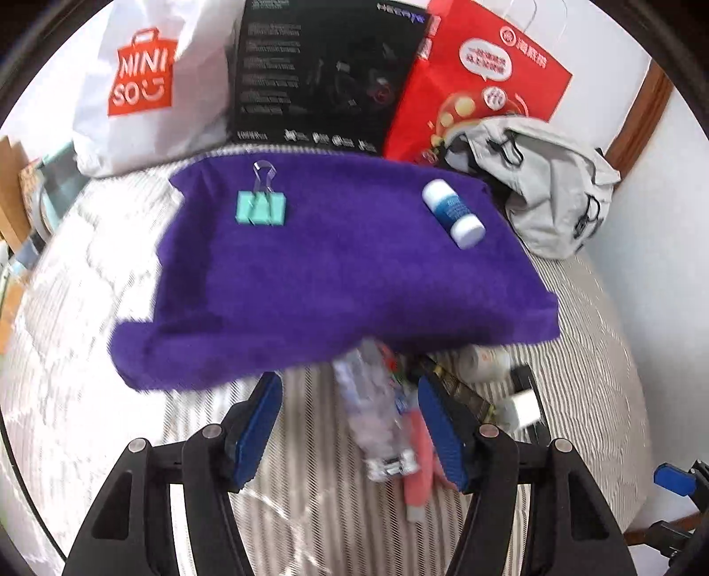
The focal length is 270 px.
In this image, which is closer: the spot at column 538, row 426 or the spot at column 188, row 480? -> spot at column 188, row 480
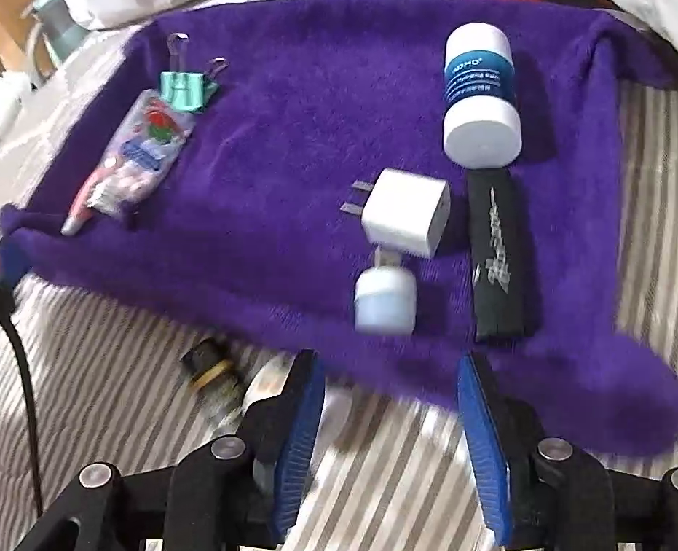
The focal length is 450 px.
In this image, which is closer: the spot at column 89, row 288 or the spot at column 635, row 172? -> spot at column 635, row 172
